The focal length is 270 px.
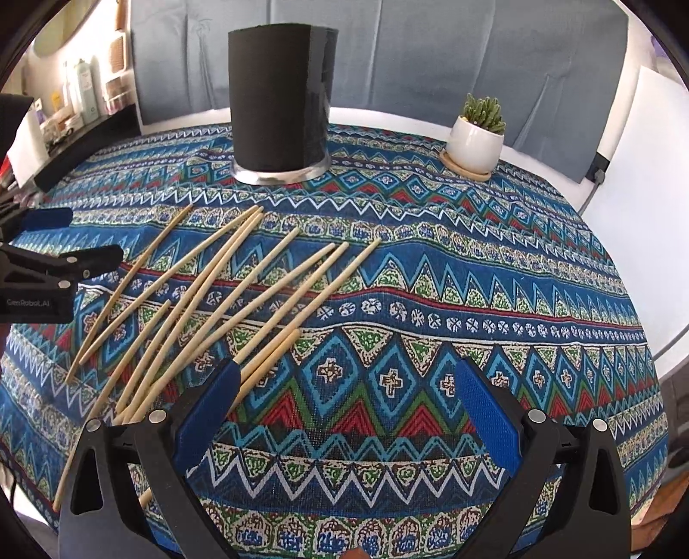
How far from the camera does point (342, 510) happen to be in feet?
0.297

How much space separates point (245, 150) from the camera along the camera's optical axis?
22.9cm

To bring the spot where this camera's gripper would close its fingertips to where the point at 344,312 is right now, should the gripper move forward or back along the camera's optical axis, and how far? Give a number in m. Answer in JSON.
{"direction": "forward", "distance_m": 0.028}

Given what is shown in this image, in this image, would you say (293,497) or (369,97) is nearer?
(293,497)

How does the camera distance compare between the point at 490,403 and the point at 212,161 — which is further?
the point at 212,161

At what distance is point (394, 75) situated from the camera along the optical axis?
37.9 cm

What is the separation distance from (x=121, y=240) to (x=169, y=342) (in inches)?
5.71

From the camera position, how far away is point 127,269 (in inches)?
6.41

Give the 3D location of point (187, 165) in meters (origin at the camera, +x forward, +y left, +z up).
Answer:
(0.263, 0.195, 0.152)

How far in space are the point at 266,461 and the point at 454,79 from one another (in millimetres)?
605

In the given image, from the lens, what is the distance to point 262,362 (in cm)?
13.5

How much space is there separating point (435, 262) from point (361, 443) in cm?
13.7

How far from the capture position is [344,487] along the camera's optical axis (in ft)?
0.323

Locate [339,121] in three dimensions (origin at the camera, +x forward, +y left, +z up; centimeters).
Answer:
(46.7, 0.7, 33.9)

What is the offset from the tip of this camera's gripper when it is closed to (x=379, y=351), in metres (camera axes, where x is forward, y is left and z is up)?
(0.014, -0.019, 0.000)

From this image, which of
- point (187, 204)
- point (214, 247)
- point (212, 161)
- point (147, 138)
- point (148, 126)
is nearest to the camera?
point (214, 247)

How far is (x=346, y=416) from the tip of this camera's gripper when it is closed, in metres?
0.030

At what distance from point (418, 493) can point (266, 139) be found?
291mm

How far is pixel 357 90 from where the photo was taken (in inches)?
16.33

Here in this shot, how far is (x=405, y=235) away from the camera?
0.206m

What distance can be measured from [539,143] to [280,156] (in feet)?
1.910

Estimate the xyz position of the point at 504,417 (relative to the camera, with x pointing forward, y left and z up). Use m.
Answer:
(0.065, -0.051, -0.041)

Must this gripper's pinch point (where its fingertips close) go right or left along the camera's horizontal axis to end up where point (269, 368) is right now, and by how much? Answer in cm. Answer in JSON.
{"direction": "left", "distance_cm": 4.1}

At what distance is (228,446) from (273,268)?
4.66 inches

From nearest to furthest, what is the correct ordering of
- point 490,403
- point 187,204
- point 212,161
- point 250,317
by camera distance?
1. point 490,403
2. point 250,317
3. point 187,204
4. point 212,161

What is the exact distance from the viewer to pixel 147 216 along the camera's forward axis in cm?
20.2

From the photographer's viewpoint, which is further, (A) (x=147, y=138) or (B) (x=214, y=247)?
(A) (x=147, y=138)
